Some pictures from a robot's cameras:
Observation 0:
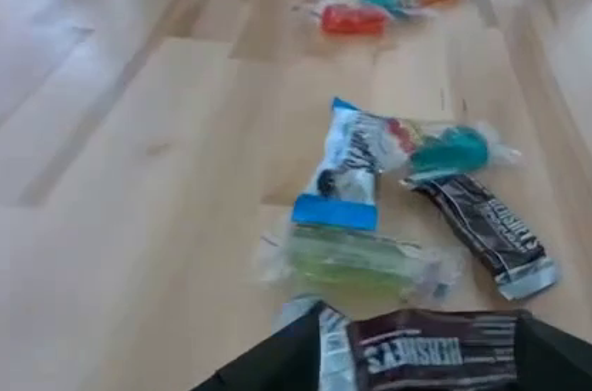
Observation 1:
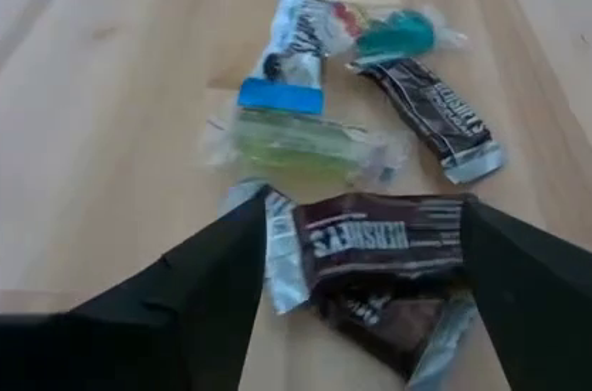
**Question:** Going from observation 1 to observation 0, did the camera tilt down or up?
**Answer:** up

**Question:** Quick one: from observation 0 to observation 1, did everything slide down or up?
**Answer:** up

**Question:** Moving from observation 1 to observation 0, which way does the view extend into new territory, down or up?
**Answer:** up

